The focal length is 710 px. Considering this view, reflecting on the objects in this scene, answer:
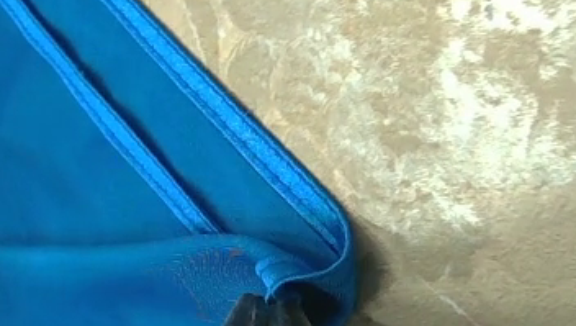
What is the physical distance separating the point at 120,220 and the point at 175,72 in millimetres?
60

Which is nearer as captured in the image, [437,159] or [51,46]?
[437,159]

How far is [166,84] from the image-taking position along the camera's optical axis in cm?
17.0

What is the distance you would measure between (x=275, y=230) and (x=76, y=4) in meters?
0.092

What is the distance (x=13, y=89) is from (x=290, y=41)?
142 millimetres

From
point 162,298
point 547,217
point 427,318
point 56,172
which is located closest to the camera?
point 547,217

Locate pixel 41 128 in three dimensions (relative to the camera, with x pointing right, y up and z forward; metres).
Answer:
(-0.081, 0.011, 0.234)

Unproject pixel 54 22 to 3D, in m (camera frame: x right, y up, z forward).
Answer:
(-0.068, 0.040, 0.209)

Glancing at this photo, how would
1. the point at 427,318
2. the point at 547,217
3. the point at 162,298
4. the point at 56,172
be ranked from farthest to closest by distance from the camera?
the point at 56,172 > the point at 162,298 > the point at 427,318 > the point at 547,217

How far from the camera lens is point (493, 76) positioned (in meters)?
0.104

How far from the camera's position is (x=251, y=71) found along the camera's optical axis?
0.147 m

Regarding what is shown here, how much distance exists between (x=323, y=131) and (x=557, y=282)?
2.01 inches

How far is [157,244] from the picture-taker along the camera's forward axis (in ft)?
0.615

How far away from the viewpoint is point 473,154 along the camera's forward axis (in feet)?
0.359

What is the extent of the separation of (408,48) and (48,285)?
19.3 cm

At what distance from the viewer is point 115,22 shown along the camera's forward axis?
182 mm

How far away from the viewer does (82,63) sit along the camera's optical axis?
0.662 ft

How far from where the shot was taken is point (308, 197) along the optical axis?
13.9 cm

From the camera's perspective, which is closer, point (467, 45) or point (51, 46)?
point (467, 45)

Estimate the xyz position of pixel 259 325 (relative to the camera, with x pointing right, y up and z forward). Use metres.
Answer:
(-0.005, -0.028, 0.121)

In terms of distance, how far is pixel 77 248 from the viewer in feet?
0.773

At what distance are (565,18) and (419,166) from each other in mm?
34

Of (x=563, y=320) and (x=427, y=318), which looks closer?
(x=563, y=320)
